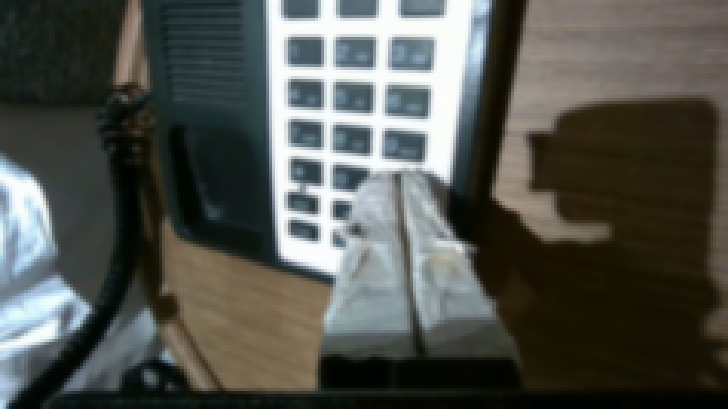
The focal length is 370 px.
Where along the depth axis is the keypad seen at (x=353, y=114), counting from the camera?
Around 13.3 centimetres.
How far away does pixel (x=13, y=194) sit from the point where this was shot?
I'd estimate 42.3 centimetres.
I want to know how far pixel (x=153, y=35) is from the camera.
About 15.8 centimetres from the camera.
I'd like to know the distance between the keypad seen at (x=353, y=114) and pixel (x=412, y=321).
Just about 8.4 centimetres.
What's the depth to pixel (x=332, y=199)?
The camera is 14.8 centimetres from pixel (x=332, y=199).
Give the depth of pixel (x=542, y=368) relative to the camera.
16.6 centimetres or so.
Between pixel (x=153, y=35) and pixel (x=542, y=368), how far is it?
Roughly 22.8 centimetres in a straight line.
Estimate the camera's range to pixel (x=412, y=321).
7.3 centimetres.
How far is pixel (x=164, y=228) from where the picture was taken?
Looks like 24.7 centimetres.
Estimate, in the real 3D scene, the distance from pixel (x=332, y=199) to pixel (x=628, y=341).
13.5 centimetres or so.
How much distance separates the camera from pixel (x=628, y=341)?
14.9 centimetres from the camera.
